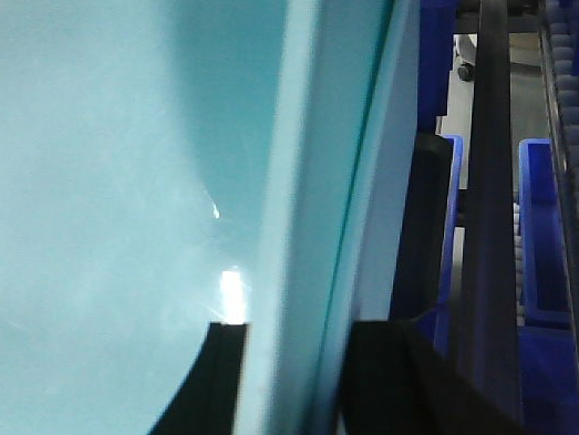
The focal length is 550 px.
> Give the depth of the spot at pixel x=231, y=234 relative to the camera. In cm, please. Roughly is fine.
21 cm.
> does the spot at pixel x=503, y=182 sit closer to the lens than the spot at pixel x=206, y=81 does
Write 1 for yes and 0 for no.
0
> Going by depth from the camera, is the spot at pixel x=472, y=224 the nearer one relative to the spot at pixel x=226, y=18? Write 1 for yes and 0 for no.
0
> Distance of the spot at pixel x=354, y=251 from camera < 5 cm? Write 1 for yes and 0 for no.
0
